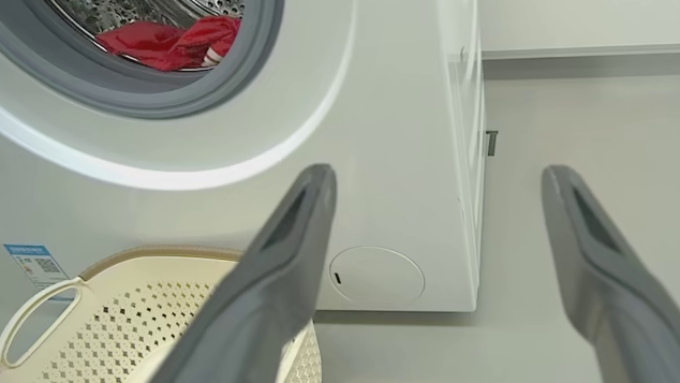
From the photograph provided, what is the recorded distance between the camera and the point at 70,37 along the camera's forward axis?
0.55m

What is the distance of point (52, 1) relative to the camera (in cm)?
55.4

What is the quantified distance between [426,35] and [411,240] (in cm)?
21.7

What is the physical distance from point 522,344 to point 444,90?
309mm

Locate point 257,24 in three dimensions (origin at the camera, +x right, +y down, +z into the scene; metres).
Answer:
(-0.066, -0.135, 0.426)

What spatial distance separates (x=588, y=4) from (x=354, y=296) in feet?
2.15

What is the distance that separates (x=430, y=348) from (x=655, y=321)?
0.54 metres

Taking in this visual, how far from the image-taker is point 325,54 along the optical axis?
0.43 metres

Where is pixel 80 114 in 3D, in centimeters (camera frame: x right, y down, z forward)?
(-24.7, -7.6, 54.1)

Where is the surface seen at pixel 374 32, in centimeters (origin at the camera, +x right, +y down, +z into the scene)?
(2.6, -12.0, 39.1)

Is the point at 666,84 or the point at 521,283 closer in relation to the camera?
the point at 521,283

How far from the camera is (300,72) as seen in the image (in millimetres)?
449

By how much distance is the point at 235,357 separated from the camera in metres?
0.07

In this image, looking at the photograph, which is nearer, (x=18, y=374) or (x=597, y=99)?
(x=18, y=374)

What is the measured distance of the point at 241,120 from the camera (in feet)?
1.64

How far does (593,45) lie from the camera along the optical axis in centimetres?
90.0

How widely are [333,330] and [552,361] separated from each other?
0.24 meters

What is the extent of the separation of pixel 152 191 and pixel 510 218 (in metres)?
0.45

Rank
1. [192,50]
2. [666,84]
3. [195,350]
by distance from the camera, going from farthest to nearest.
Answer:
[666,84]
[192,50]
[195,350]

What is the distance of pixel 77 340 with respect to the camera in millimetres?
592

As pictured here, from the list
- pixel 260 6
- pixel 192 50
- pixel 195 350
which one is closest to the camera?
pixel 195 350

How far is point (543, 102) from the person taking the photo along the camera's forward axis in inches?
36.37

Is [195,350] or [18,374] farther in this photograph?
[18,374]
